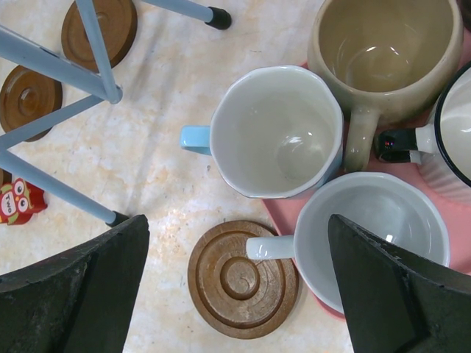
Cutting the print down the middle and keeping only the right piece, would you still have most of the beige mug at 383,53?
yes
Sliding the light blue mug at 271,137 straight sideways in the image until it meets the beige mug at 383,53, which direction would it travel: left or right?
right
